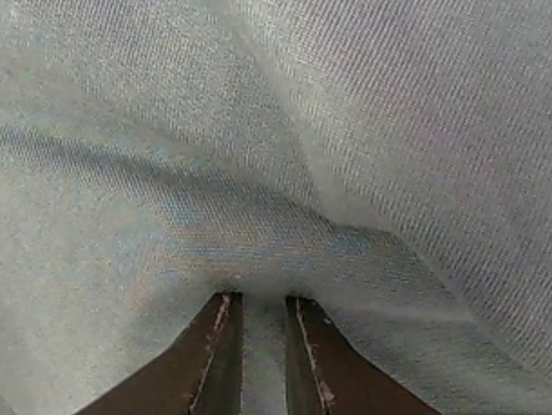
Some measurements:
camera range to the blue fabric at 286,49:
124 mm
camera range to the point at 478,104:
118 mm
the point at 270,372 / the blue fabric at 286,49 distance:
68 mm
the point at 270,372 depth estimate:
151 mm
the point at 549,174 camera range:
119 mm
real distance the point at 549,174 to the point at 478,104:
17 mm
